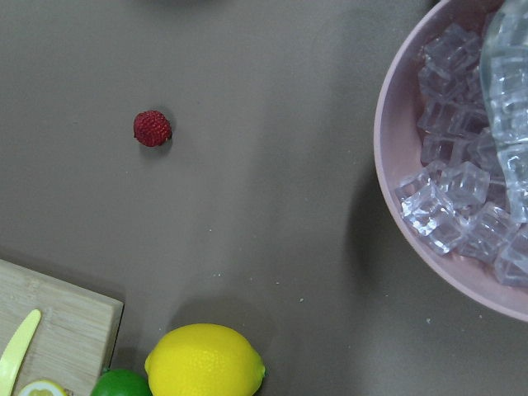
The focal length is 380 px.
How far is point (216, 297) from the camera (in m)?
0.331
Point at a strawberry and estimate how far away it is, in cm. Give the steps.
Location: (153, 129)
Edges: (134, 128), (172, 128)
Apparent size = 172 - 134 = 38 px
Physical size ~ 3.2 cm
Depth = focal length * physical size / apparent size = 380 * 3.2 / 38 = 32.0 cm
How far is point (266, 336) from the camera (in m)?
0.321
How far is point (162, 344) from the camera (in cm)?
28.9
